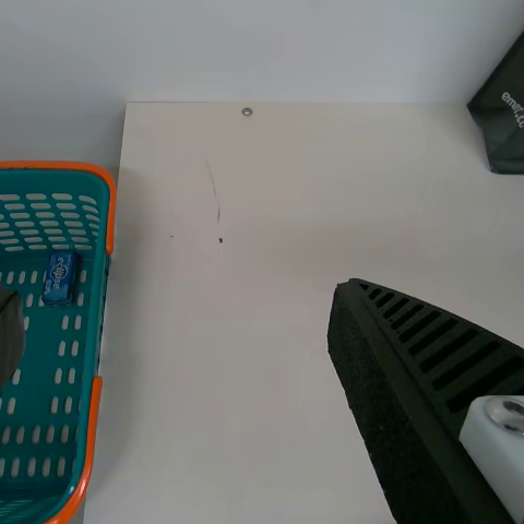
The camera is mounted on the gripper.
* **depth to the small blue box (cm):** 62.1
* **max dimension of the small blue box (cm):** 8.0
